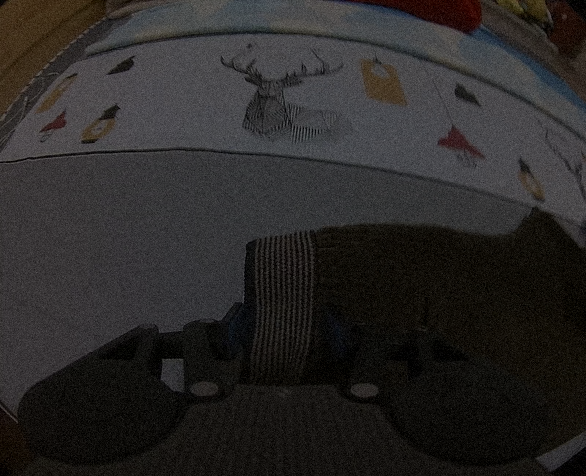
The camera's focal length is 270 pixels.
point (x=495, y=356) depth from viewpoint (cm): 15.1
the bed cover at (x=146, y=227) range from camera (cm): 22.4
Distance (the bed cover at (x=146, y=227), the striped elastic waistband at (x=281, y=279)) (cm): 14.8
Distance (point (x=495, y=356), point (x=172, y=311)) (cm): 25.6
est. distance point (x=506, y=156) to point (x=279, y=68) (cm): 35.5
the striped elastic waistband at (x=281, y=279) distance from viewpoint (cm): 15.2
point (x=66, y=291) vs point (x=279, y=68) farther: point (x=279, y=68)
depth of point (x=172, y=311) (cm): 19.5
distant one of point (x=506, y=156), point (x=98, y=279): point (x=506, y=156)
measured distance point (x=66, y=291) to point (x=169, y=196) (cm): 14.3
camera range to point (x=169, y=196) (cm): 23.8
